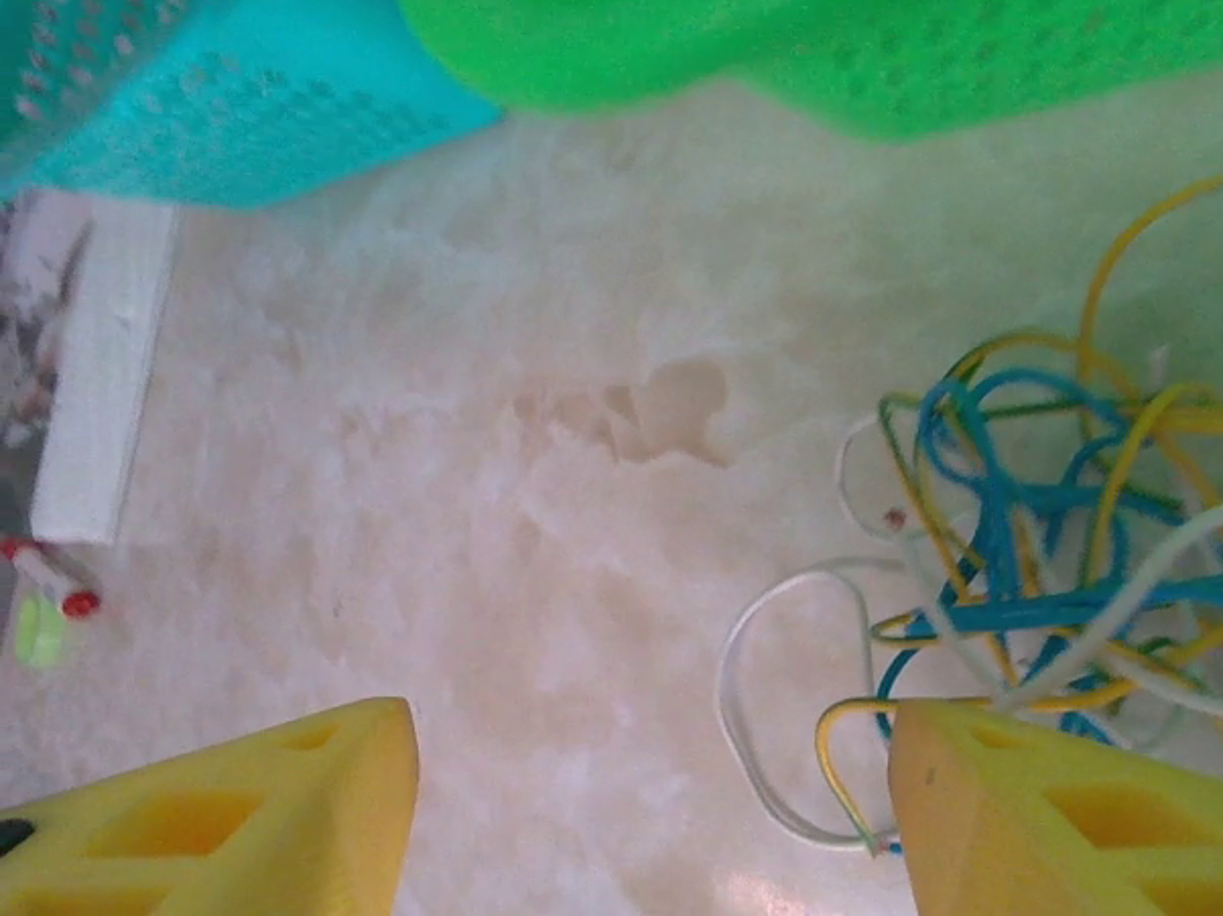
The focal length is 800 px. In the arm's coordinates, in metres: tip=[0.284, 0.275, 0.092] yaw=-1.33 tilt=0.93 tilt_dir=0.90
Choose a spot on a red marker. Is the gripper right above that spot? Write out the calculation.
Red marker: pixel (74, 600)
Spot straight below the gripper: (920, 692)
Offset right in the picture ~ -0.443 m
Offset up in the picture ~ 0.027 m
Picture right, in the arm's axes = (cos(yaw), sin(yaw)) = (cos(-1.33), sin(-1.33)) = (0.238, -0.971)
Picture up, in the arm's axes = (-sin(yaw), cos(yaw)) = (0.971, 0.238)
Move = offset right * picture right + offset up * picture up = -0.443 * (0.238, -0.971) + 0.027 * (0.971, 0.238) = (-0.079, 0.437) m
Target = tip + move = (0.284, 0.275) + (-0.079, 0.437) = (0.205, 0.712) m
Length of the move = sqrt((-0.079)**2 + 0.437**2) = 0.444 m
Lined up (within 0.02 m)? 0.444 >= 0.02, so no
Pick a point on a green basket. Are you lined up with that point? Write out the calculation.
Green basket: pixel (896, 37)
Spot straight below the gripper: (920, 692)
Offset right in the picture ~ 0.027 m (measured parallel to the ground, though from here the point appears left of the landing spot)
Offset up in the picture ~ 0.097 m
Picture right, in the arm's axes = (cos(yaw), sin(yaw)) = (cos(-1.33), sin(-1.33)) = (0.238, -0.971)
Picture up, in the arm's axes = (-sin(yaw), cos(yaw)) = (0.971, 0.238)
Move = offset right * picture right + offset up * picture up = 0.027 * (0.238, -0.971) + 0.097 * (0.971, 0.238) = (0.101, -0.003) m
Target = tip + move = (0.284, 0.275) + (0.101, -0.003) = (0.385, 0.272) m
Length of the move = sqrt(0.101**2 + (-0.003)**2) = 0.101 m
Lined up (within 0.02 m)? 0.101 >= 0.02, so no
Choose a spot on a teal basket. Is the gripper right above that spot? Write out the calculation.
Teal basket: pixel (291, 84)
Spot straight below the gripper: (920, 692)
Offset right in the picture ~ -0.133 m
Offset up in the picture ~ 0.158 m
Picture right, in the arm's axes = (cos(yaw), sin(yaw)) = (cos(-1.33), sin(-1.33)) = (0.238, -0.971)
Picture up, in the arm's axes = (-sin(yaw), cos(yaw)) = (0.971, 0.238)
Move = offset right * picture right + offset up * picture up = -0.133 * (0.238, -0.971) + 0.158 * (0.971, 0.238) = (0.122, 0.167) m
Target = tip + move = (0.284, 0.275) + (0.122, 0.167) = (0.406, 0.442) m
Length of the move = sqrt(0.122**2 + 0.167**2) = 0.207 m
Lined up (within 0.02 m)? 0.207 >= 0.02, so no
